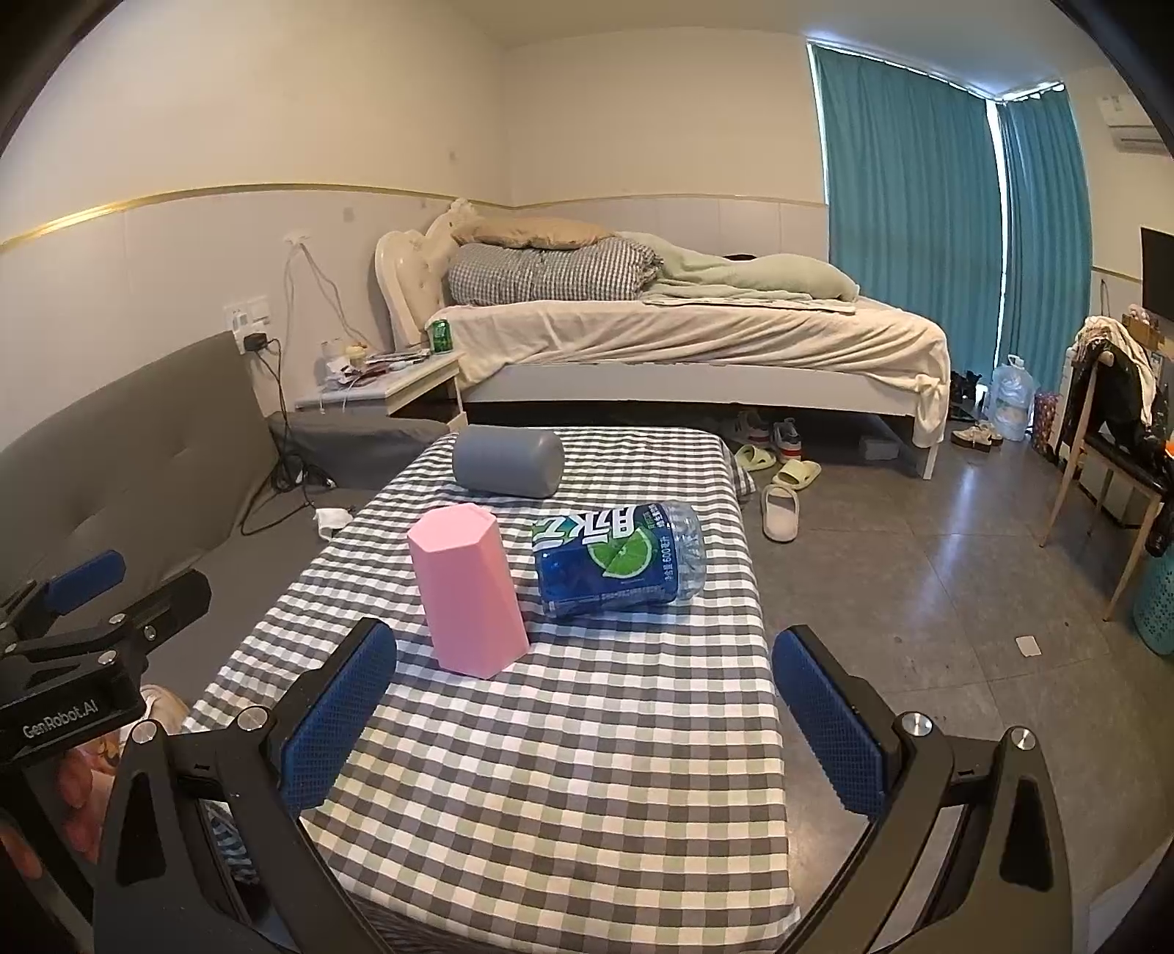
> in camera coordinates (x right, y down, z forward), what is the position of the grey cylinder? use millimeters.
[-76, -31, 440]
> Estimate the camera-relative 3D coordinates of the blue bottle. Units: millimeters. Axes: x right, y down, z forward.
[22, 44, 281]
